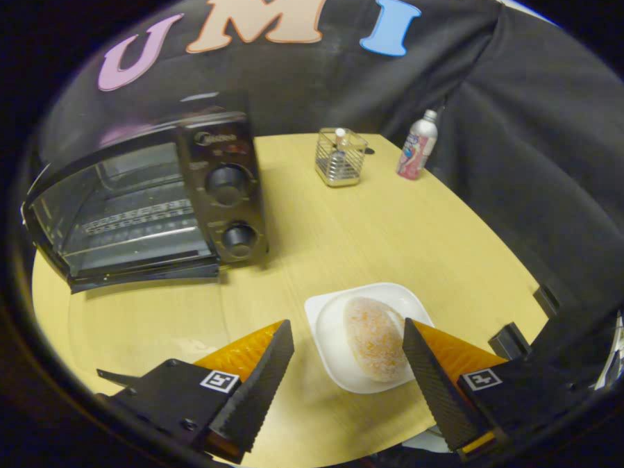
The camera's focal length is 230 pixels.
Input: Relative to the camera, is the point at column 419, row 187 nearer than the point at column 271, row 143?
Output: Yes
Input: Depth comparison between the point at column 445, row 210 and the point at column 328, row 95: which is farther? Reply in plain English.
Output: Out of the point at column 445, row 210 and the point at column 328, row 95, the one further from the camera is the point at column 328, row 95.
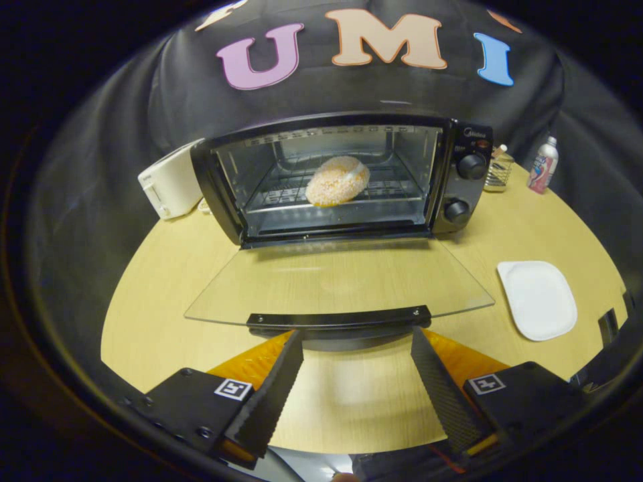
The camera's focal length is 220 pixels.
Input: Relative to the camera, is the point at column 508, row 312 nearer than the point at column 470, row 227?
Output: Yes
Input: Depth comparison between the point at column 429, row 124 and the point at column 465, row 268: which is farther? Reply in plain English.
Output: Out of the point at column 429, row 124 and the point at column 465, row 268, the one further from the camera is the point at column 465, row 268.
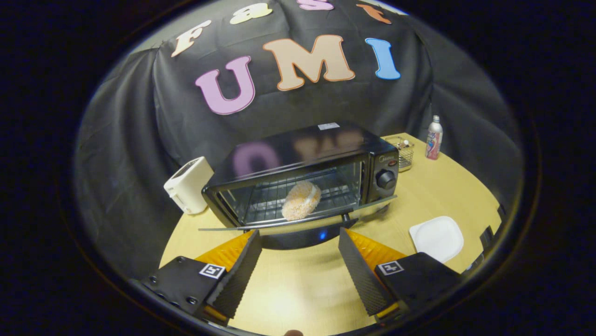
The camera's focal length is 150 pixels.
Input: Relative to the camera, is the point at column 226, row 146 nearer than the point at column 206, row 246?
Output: No
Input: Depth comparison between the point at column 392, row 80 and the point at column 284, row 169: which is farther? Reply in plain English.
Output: Out of the point at column 392, row 80 and the point at column 284, row 169, the one further from the camera is the point at column 392, row 80.
